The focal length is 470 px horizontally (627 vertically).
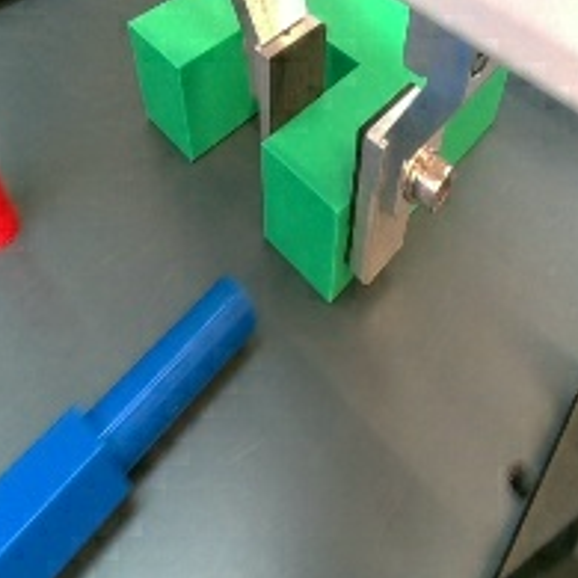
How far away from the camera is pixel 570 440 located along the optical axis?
11.6 centimetres

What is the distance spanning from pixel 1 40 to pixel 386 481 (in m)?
0.222

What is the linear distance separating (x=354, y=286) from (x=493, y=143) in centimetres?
8.1

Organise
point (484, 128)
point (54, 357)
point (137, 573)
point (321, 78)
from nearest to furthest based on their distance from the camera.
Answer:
1. point (137, 573)
2. point (54, 357)
3. point (321, 78)
4. point (484, 128)

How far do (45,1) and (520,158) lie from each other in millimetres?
227

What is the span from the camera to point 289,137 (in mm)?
148

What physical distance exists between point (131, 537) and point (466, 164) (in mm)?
148

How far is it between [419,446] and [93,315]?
100 mm

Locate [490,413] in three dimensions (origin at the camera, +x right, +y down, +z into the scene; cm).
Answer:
(5.6, 2.6, 12.7)

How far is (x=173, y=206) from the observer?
16.5 centimetres

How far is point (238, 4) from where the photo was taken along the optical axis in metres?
0.135

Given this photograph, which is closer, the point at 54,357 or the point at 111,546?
the point at 111,546

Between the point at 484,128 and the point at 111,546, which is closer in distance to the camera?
the point at 111,546

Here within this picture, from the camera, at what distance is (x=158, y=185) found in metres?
0.170

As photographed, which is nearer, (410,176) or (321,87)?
(410,176)

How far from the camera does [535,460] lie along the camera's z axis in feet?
0.396

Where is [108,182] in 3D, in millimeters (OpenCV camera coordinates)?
(-66, -29, 171)

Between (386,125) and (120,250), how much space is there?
9.2 cm

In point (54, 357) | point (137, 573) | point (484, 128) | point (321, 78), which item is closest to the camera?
point (137, 573)

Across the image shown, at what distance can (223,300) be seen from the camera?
0.405 feet

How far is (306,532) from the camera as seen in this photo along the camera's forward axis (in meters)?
0.112

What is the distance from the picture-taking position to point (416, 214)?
16.4cm

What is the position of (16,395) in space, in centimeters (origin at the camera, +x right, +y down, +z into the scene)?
(-7.6, 2.2, 13.0)
